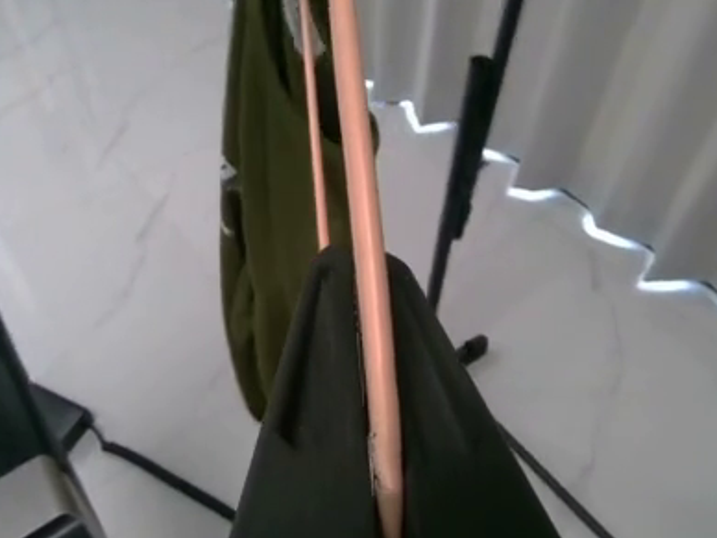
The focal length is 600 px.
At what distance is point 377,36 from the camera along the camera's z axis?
1.826m

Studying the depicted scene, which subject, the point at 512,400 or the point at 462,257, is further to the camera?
the point at 462,257

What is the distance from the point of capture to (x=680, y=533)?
1112 millimetres

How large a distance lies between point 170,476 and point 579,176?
1.221m

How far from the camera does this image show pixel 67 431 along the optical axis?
1.107m

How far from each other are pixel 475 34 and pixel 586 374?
36.18 inches

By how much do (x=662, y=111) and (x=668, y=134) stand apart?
5.1cm

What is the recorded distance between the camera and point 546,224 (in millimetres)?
1614

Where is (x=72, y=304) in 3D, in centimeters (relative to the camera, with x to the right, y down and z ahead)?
(-68.1, 8.4, 136.9)

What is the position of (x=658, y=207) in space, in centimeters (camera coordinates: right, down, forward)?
(69.2, -14.0, 145.4)

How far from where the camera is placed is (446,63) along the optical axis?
1.730m

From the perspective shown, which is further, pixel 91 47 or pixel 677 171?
pixel 91 47

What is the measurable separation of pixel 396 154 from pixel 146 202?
2.397 feet

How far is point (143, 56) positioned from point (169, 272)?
104.2 centimetres

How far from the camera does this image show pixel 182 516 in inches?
41.82

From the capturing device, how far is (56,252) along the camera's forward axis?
1.475m

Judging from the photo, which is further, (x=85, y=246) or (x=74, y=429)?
(x=85, y=246)

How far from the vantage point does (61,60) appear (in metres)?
2.061

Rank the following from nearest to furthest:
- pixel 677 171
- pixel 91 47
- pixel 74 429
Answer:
1. pixel 74 429
2. pixel 677 171
3. pixel 91 47

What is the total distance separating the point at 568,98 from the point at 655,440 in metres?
0.799

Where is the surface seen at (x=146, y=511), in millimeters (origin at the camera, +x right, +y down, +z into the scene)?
(-391, 448, 1063)

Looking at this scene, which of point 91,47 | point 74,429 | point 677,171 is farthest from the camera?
point 91,47

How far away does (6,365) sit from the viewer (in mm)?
442
